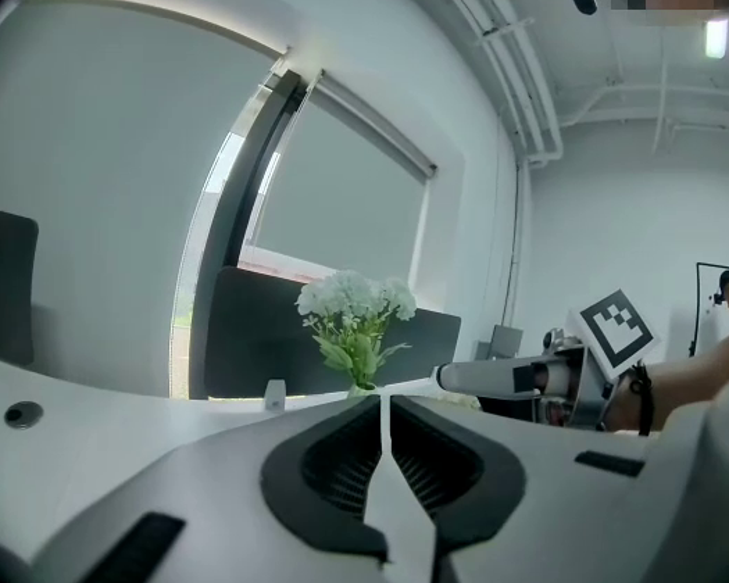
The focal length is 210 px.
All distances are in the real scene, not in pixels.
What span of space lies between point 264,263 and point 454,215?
779 millimetres

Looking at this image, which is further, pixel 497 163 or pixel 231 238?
pixel 497 163

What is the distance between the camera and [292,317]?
38.3cm

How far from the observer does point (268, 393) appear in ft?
1.188

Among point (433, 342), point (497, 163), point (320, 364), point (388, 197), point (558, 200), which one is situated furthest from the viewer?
point (558, 200)

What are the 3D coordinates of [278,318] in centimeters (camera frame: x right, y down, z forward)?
(-15.6, 4.8, 36.8)

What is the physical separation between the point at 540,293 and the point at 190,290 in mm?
2268

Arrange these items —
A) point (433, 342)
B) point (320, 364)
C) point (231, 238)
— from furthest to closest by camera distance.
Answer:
1. point (433, 342)
2. point (231, 238)
3. point (320, 364)

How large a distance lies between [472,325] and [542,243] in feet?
4.287

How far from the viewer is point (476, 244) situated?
0.995 metres

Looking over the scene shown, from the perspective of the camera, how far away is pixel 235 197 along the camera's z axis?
542 millimetres

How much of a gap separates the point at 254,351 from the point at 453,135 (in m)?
1.124

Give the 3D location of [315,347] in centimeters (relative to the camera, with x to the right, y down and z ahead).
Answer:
(-10.0, 11.4, 41.8)

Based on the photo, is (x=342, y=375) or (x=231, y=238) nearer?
(x=342, y=375)

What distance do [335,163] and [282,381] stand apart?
68.9cm

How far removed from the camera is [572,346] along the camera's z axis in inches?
4.42

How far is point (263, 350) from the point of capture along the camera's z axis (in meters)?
0.355

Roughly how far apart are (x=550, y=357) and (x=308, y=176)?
72.9 cm

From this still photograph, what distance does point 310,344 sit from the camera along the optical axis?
410mm

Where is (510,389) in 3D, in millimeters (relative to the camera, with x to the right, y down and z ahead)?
(111, 76, 130)

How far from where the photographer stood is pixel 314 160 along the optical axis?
625 millimetres

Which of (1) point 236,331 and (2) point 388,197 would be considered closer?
(1) point 236,331

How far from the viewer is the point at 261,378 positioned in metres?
0.357
